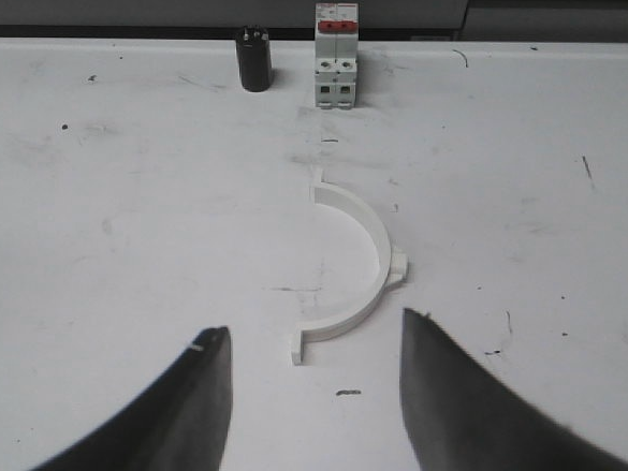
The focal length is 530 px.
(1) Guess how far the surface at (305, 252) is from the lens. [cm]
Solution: The depth is 39.2 cm.
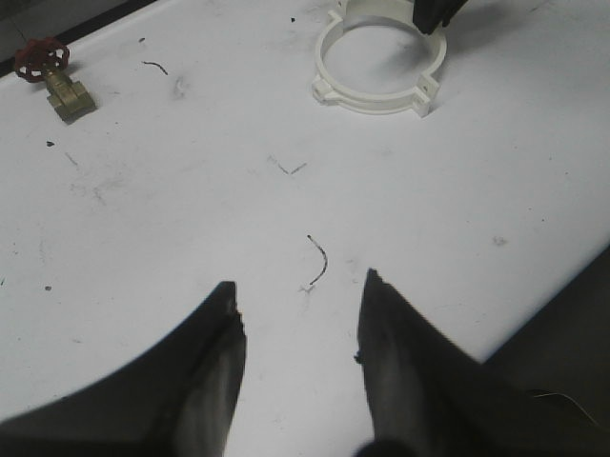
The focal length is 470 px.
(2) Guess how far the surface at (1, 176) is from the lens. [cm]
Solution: The depth is 41.6 cm.
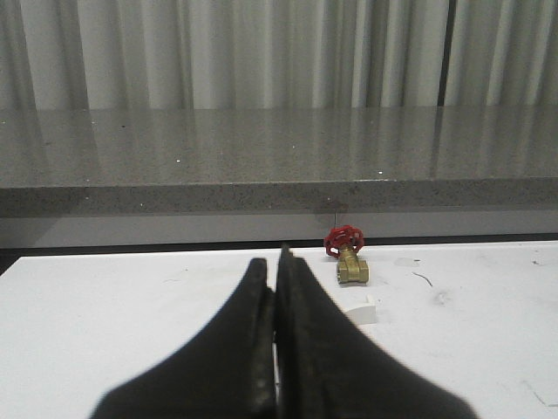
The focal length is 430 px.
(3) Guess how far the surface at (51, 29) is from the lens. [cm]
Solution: The depth is 107.8 cm.
